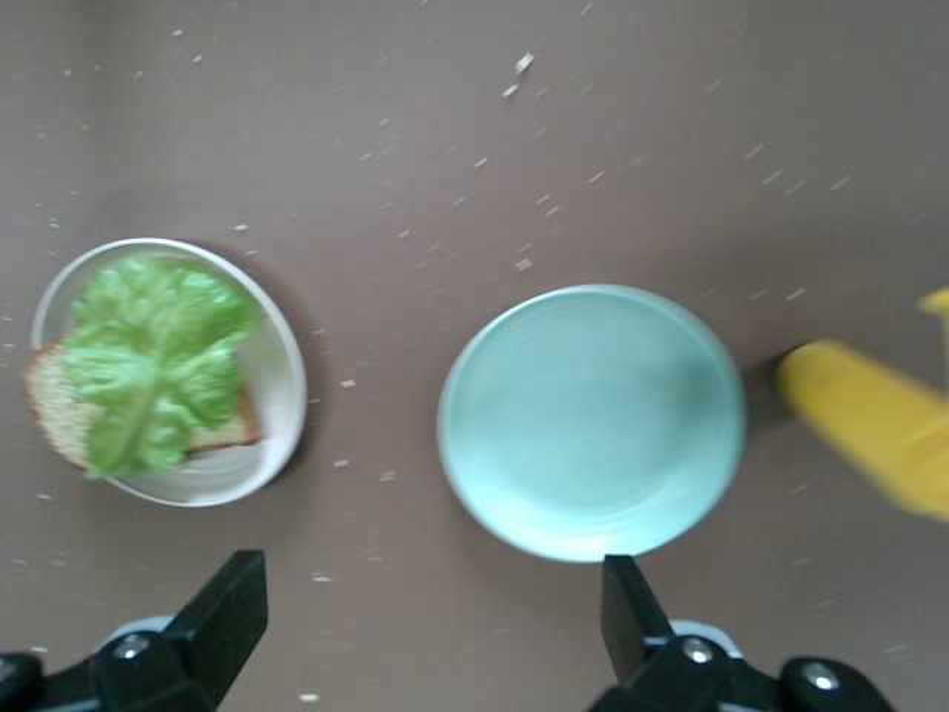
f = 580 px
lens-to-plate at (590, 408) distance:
40.1 cm
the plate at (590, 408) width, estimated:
20.2 cm
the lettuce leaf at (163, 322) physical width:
10.7 cm
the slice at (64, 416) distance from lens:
40.4 cm
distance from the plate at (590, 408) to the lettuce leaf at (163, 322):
29.7 cm
